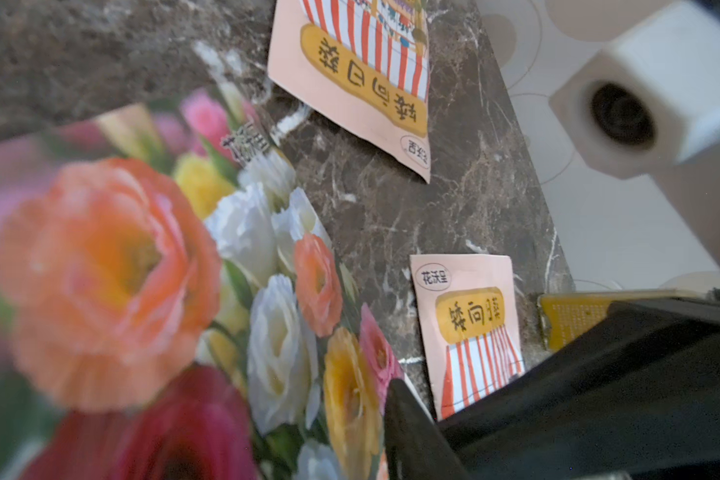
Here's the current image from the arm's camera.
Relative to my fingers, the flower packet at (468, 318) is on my right.
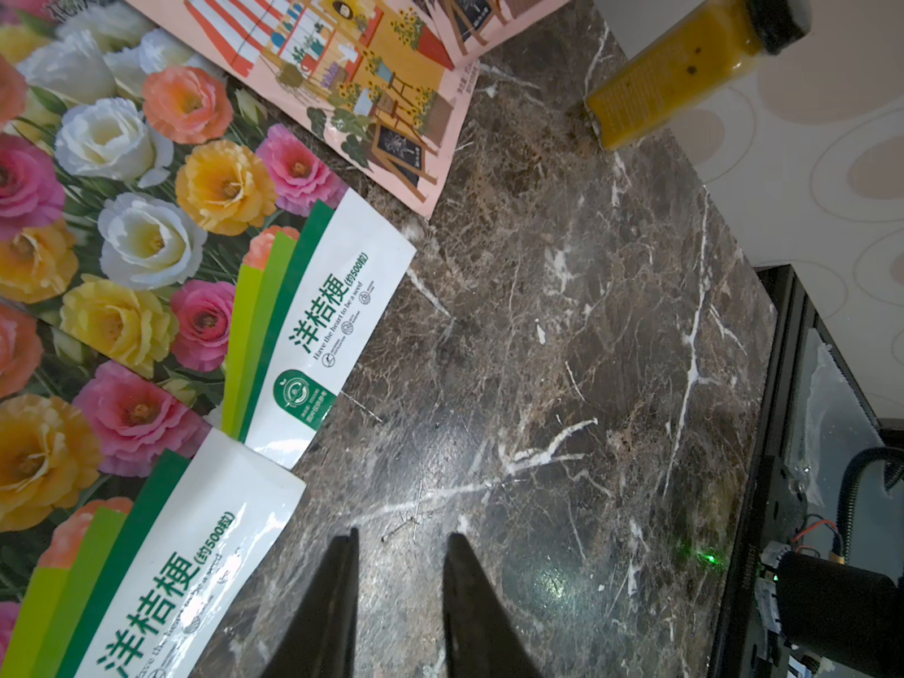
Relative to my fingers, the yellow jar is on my right.
